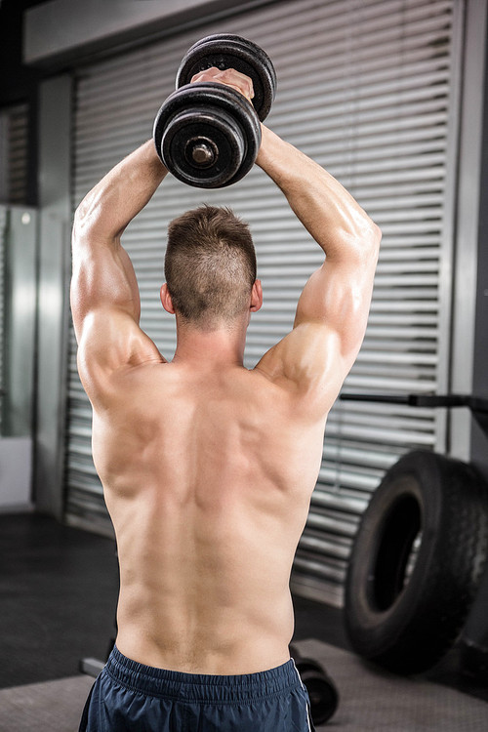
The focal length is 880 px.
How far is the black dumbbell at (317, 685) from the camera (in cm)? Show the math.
Opposite edges: (291, 645), (317, 726)
True size ≈ 25.4 cm
Apparent size = √((317 − 291)² + (726 − 645)²) = 85 px
Depth = focal length × true size / apparent size = 880 × 25.4 / 85 = 263.0 cm
